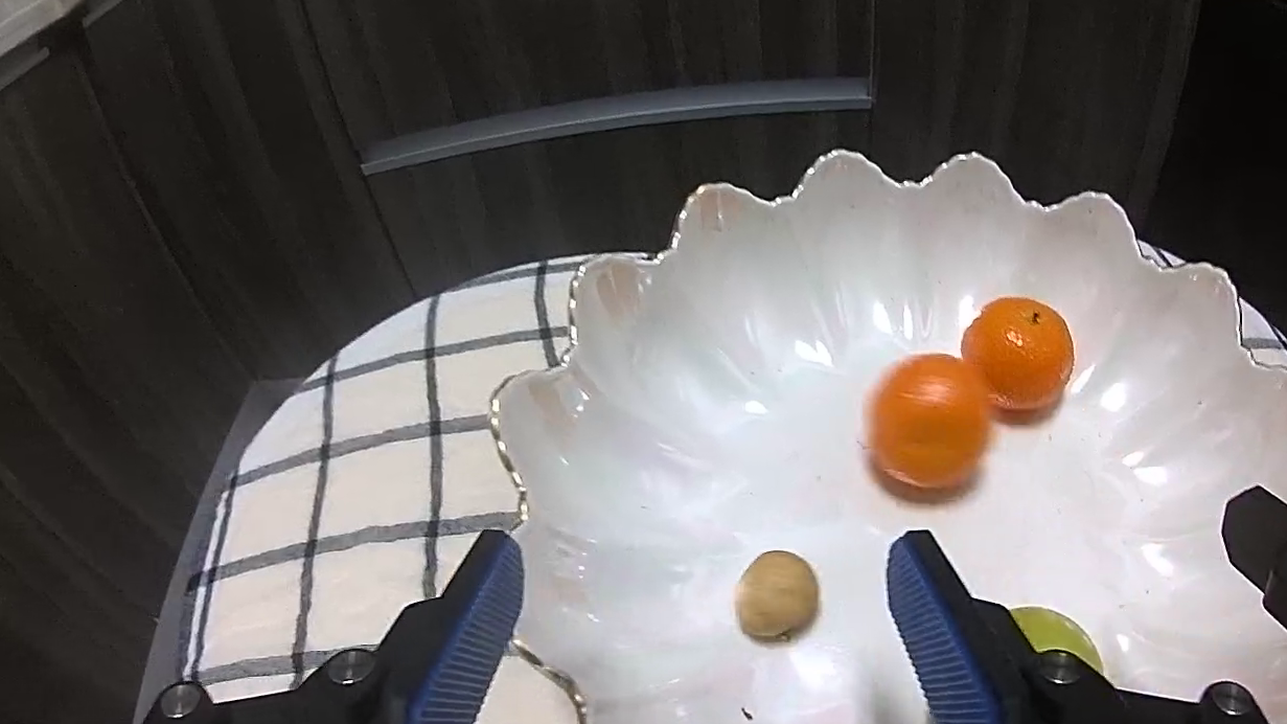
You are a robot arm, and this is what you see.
Input: Tell me the width of the small tan round fruit at pixel (778, 597) in the real world. Report lengths in millimeters. Write numbers in words.
Output: Twenty-six millimetres.
Input: Which lies at a shorter distance from the camera: the green fruit at pixel (1063, 632) or the checked cloth at pixel (347, 480)?
Output: The green fruit.
Input: Which is closest to the camera between the sharp tangerine at pixel (1018, 352) and the small tan round fruit at pixel (778, 597)?
Output: The small tan round fruit.
Input: Which is farther from the spot the photo was taken from, the motion-blurred tangerine at pixel (929, 420) or the white scalloped bowl at pixel (713, 334)?
Output: The white scalloped bowl.
